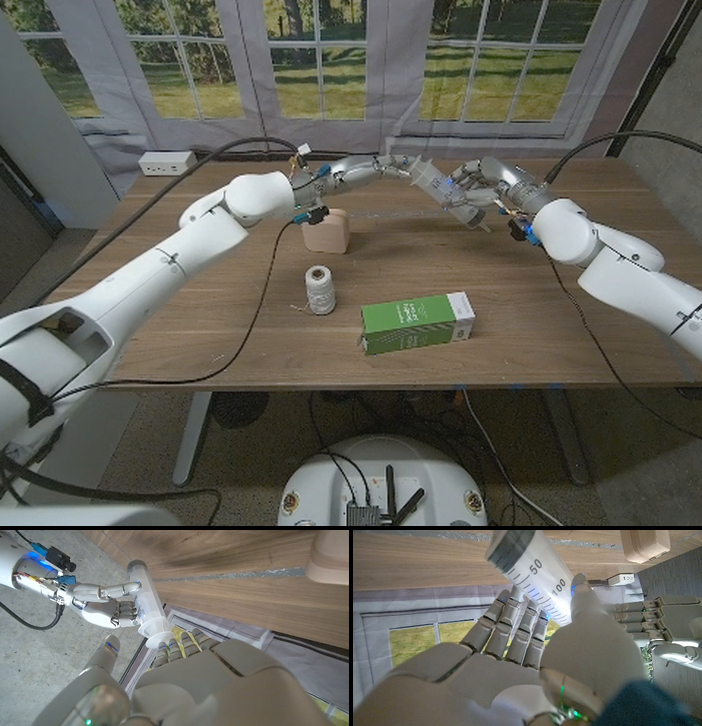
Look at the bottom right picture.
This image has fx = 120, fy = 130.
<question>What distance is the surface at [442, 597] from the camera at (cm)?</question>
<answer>Approx. 44.8 cm</answer>
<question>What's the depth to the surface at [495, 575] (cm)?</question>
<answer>Approx. 43.5 cm</answer>
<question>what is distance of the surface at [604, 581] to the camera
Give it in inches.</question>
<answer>Approx. 29.5 in</answer>
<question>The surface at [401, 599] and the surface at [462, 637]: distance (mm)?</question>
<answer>Approx. 217 mm</answer>
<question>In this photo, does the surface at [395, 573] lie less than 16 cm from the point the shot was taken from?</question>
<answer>No</answer>
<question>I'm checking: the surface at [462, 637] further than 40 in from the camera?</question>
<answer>No</answer>
